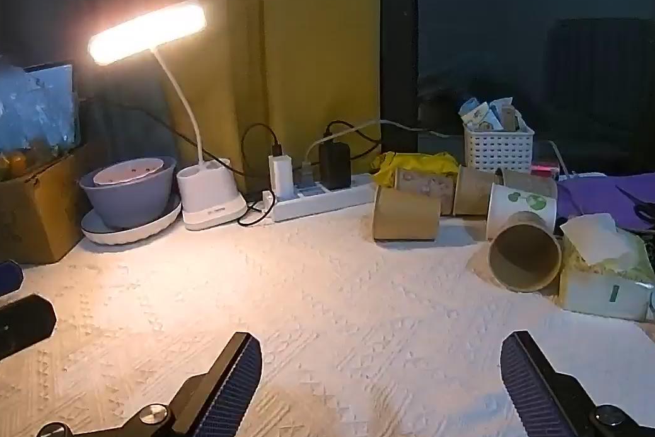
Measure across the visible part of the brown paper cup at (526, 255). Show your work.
Actual span ≈ 7.3 cm
Edge pixels: (505, 286), (546, 227)
Span in the image = √((546 − 505)² + (286 − 227)²) = 72 px
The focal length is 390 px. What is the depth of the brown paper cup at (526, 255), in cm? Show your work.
Distance = focal length × actual span / span in the image = 390 × 7.3 / 72 = 39.5 cm
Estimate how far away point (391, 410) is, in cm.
25.3
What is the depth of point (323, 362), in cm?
29.6
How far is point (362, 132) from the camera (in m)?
0.626
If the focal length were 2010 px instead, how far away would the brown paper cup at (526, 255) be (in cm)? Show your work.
Distance = focal length × actual span / span in the image = 2010 × 7.3 / 72 = 203.8 cm
